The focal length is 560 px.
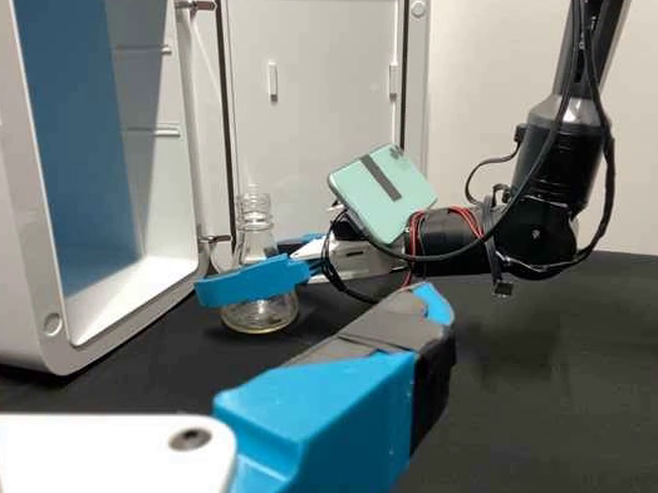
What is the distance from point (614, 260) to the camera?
72.8 cm

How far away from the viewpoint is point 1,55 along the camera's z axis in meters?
0.38

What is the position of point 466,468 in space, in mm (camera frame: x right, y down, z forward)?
(90, 145, 368)

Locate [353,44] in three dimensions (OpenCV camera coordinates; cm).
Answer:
(2.7, -22.2, 61.9)

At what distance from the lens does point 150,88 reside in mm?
603

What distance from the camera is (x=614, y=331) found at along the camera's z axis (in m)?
0.54

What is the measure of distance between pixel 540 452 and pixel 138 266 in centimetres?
46.8

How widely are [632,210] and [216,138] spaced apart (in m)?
0.53

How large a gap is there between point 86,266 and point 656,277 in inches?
25.85

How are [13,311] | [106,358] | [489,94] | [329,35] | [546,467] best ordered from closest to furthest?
[546,467] → [13,311] → [106,358] → [329,35] → [489,94]

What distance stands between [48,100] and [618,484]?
57.3cm

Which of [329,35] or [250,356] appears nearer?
[250,356]

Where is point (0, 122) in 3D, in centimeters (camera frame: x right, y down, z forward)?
(-21.7, -8.2, 38.5)

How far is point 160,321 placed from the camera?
1.904 feet

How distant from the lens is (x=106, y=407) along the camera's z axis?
1.446 ft

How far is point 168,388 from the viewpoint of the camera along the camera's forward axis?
46.2 centimetres

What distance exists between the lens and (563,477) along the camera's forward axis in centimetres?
35.8

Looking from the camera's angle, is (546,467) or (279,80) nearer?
(546,467)

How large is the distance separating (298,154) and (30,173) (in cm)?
30.3

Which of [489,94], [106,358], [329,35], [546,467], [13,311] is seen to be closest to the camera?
[546,467]

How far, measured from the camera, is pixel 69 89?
57.1cm

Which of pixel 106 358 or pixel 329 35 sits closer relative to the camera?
pixel 106 358

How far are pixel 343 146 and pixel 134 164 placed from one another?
23.5cm
